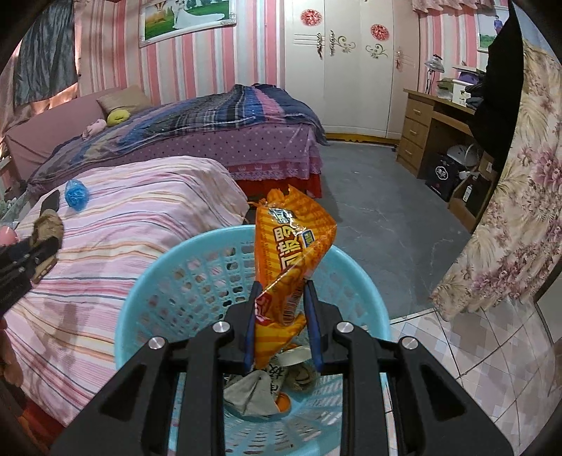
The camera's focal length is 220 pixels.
Compute the norm of the vector from the spot at pixel [326, 340] to the blue plastic basket at [148, 298]. Use a full sentence.
Going straight from the spot at pixel [326, 340] to the blue plastic basket at [148, 298] covers 198 millimetres.
From the camera, how far is the spot at pixel [132, 227]? Use a full sentence.
The z-distance from the camera to the spot at pixel [132, 227] is 266 millimetres.
Judging from the image, how far is the orange snack wrapper at [292, 246] from the spot at pixel [372, 183]? Use a full sentence.
The vector from the orange snack wrapper at [292, 246] to the spot at pixel [372, 183] has a length of 1518 millimetres.
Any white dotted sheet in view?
No.
